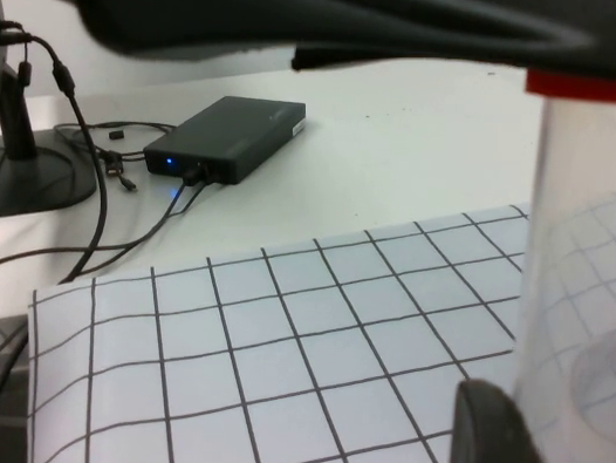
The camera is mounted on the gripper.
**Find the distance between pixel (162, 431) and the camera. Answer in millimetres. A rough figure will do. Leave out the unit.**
367

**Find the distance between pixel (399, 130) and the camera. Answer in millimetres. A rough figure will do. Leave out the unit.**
753

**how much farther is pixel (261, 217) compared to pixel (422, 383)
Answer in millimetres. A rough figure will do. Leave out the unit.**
201

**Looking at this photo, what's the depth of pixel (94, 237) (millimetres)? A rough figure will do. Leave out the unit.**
566

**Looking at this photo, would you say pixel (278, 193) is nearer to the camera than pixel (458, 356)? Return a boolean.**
false

